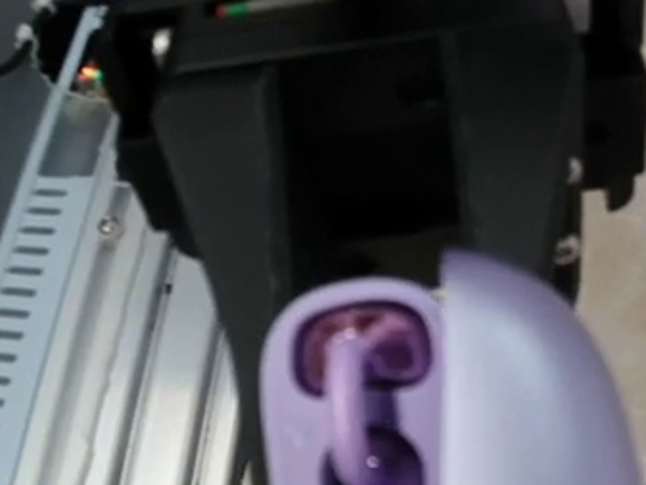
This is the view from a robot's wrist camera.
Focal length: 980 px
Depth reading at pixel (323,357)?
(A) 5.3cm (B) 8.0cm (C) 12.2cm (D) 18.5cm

C

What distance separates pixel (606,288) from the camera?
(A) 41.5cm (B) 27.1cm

A

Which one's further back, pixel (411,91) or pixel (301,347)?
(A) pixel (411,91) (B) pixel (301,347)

A

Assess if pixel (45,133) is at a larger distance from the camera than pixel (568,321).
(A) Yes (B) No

A

